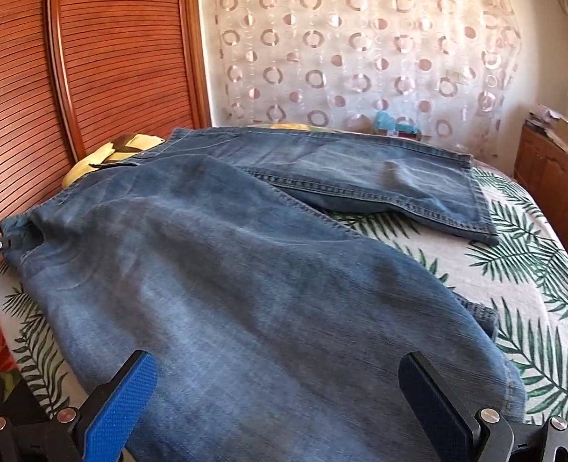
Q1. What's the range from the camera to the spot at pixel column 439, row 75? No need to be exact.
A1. ~1519 mm

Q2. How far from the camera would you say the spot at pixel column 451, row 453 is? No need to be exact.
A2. ~55 mm

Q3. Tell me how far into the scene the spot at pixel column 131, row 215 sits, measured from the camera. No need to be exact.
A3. ~216 mm

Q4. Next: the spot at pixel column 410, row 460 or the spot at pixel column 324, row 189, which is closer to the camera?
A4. the spot at pixel column 410, row 460

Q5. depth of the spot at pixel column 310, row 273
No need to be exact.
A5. ~164 mm

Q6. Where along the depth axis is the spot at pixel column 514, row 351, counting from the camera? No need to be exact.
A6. ~127 mm

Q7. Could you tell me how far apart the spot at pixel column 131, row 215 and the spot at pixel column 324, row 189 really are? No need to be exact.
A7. ~175 mm

